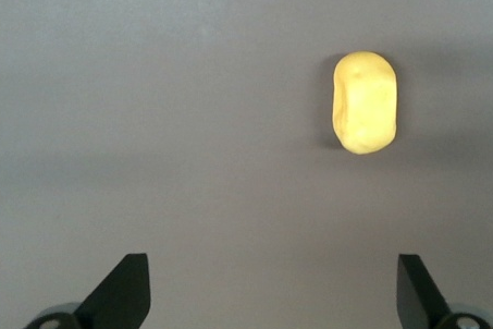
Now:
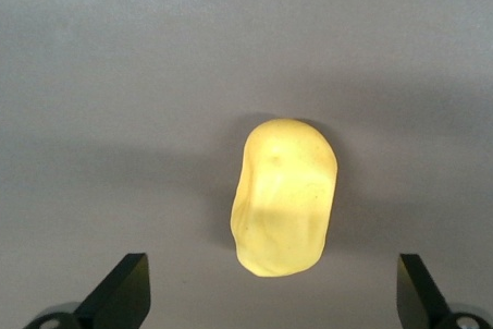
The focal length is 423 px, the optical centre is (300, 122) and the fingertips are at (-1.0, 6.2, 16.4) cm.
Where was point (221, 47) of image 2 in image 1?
[306, 16]
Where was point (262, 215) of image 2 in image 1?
[355, 110]
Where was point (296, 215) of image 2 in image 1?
[375, 106]
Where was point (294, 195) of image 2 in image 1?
[373, 94]
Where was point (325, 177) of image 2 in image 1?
[390, 80]
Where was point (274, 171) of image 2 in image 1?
[358, 82]
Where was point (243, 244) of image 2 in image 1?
[346, 132]
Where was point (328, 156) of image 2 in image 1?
[389, 68]
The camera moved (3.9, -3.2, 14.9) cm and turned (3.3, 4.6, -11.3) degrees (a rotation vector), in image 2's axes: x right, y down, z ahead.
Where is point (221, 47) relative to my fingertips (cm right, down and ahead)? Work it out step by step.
Same point in image 1: (306, 16)
Lens distortion: small
Without the rotation = (306, 16) rotated by (-3.3, -4.6, 11.3) degrees = (290, 41)
Shift in x = 290 - 221 = 69 px
Pixels from centre = 290 - 300 = -10 px
Depth = (focal length · move right - pixels from centre · move ahead) / shift = (423 · 3.9 - (-10) · 14.9) / 69 = (1649.7 - (-149)) / 69 = 1798.7 / 69 = 26.1 cm
Right of the camera = (x - centre x) · depth / focal length = (221 - 300) · 26.1 / 423 = -4.9 cm
Down from the camera = (y - centre y) · depth / focal length = (47 - 122) · 26.1 / 423 = -4.6 cm
Offset = (right, down, depth) - fingertips = (-4.9, -4.6, 26.1) - (-1.0, 6.2, 16.4) = (-3.9, -10.8, 9.7) cm
Is that point where the fingertips would close? no
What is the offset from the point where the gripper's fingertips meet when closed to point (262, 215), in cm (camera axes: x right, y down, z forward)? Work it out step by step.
Same point in image 1: (355, 110)
Lens distortion: small
Without the rotation = (355, 110) rotated by (-3.3, -4.6, 11.3) degrees = (320, 142)
Shift in y = 142 - 215 = -73 px
Pixels from centre = 142 - 122 = 20 px
Depth = (focal length · move down - pixels from centre · move ahead) / shift = (423 · (-3.2) - 20 · 14.9) / (-73) = (-1353.6 - 298) / (-73) = -1651.6 / (-73) = 22.6 cm
Right of the camera = (x - centre x) · depth / focal length = (262 - 300) · 22.6 / 423 = -2.0 cm
Down from the camera = (y - centre y) · depth / focal length = (215 - 122) · 22.6 / 423 = 5.0 cm
Offset = (right, down, depth) - fingertips = (-2.0, 5.0, 22.6) - (-1.0, 6.2, 16.4) = (-1.0, -1.2, 6.2) cm
Is that point where the fingertips would close? no
